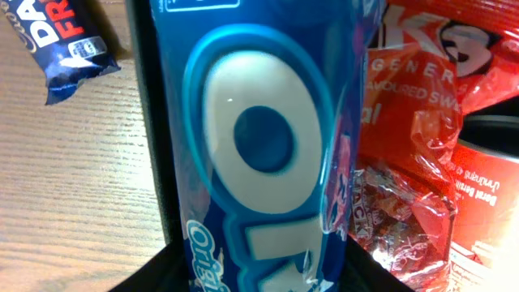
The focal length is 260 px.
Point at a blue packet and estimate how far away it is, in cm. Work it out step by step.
Pixel: (53, 25)
Edges: (29, 51), (90, 21)
Size in the image = √((90 − 29)² + (51 − 21)²) = 68 px
Physical size ≈ 2.9 cm
Depth = focal length × physical size ÷ size in the image = 260 × 2.9 ÷ 68 = 11.1 cm
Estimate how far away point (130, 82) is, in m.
0.14
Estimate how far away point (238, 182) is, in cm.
5.7
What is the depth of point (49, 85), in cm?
12.3
